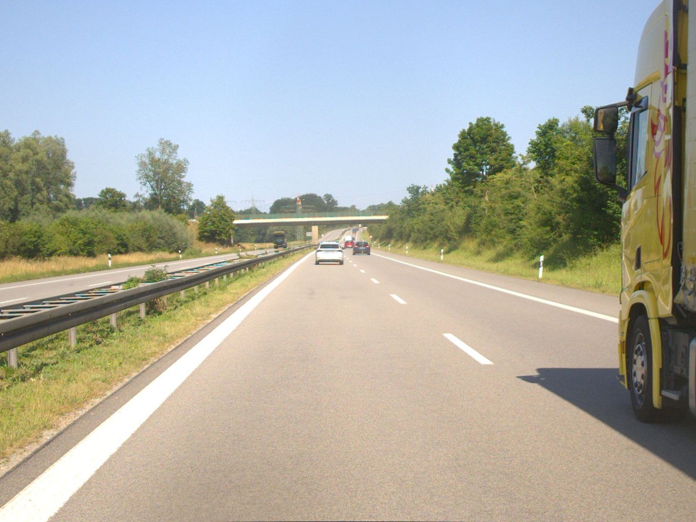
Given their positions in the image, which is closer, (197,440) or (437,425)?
(197,440)

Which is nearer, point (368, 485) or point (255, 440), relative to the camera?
point (368, 485)

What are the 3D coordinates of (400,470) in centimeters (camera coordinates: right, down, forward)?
(34, 137, 980)

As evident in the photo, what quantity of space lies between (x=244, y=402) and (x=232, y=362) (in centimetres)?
438

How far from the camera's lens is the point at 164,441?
36.4 feet

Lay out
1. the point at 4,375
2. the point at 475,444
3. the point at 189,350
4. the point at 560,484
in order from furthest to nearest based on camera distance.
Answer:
the point at 189,350
the point at 4,375
the point at 475,444
the point at 560,484

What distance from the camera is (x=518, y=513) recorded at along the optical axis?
8.32 m

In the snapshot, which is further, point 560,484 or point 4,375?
point 4,375

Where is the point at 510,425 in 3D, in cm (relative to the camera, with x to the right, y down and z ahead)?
(134, 134, 1232)

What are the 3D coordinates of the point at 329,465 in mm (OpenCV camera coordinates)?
(-120, 1359, 9999)

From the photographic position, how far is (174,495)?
8727 mm

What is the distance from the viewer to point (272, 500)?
28.3 feet

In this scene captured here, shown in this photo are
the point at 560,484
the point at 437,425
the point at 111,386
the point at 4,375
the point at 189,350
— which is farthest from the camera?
the point at 189,350

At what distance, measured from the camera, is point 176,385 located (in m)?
15.2

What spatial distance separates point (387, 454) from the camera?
34.6 ft

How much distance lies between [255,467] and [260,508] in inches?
59.0

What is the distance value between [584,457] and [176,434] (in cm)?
315

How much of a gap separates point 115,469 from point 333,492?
5.61 ft

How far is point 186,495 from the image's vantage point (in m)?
8.75

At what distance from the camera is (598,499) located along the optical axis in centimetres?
877

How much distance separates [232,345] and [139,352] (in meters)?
1.93

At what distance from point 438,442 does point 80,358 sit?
292 inches

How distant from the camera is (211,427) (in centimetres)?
1193
